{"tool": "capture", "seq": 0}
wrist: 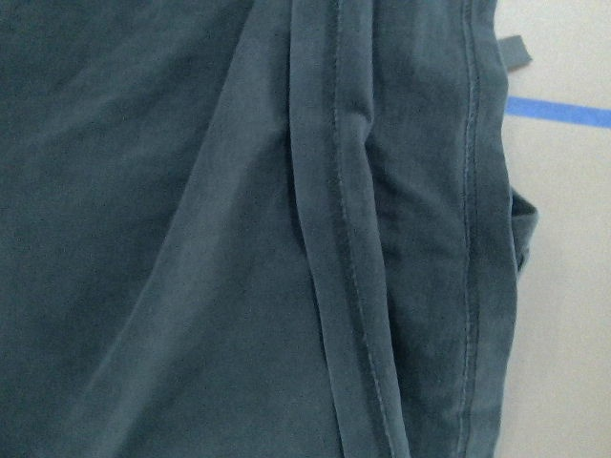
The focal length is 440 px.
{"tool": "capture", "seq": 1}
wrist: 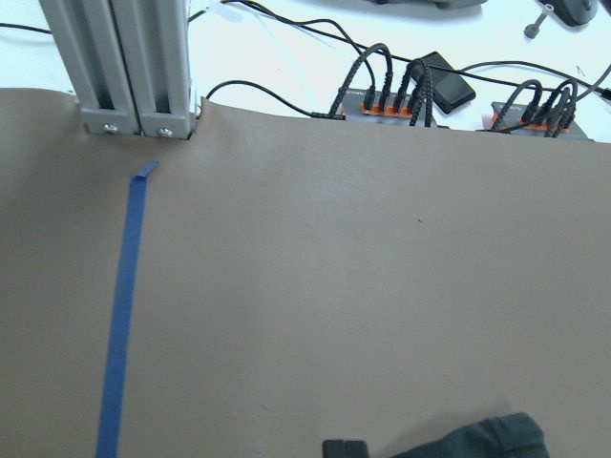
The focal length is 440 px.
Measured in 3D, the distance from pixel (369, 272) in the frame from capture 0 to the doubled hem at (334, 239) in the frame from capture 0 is 2 centimetres.
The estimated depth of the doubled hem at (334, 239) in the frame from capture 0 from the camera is 20 centimetres.
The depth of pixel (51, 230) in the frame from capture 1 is 25 centimetres.
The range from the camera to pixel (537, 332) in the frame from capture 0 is 22 centimetres.
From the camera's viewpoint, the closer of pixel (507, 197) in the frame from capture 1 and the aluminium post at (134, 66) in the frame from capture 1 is the aluminium post at (134, 66) in the frame from capture 1.
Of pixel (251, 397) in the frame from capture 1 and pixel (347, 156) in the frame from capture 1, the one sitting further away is pixel (347, 156) in the frame from capture 1.
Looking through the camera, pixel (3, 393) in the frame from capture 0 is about 19 centimetres away.
